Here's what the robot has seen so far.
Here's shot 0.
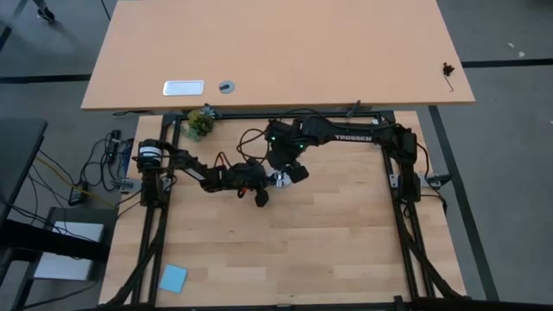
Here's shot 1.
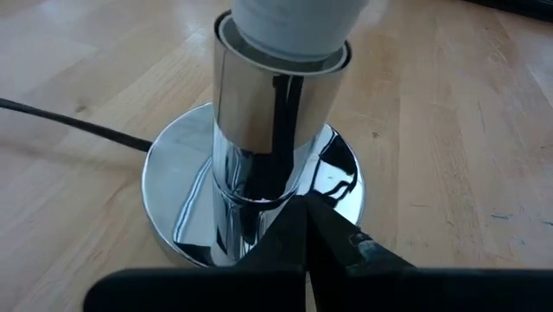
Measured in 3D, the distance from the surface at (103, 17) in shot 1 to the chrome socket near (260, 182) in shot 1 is 24.9 cm.
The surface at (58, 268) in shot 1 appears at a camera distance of 12.8 cm.
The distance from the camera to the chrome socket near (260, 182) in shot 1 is 11.0 cm.
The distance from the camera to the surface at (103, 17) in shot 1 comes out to 25.2 cm.
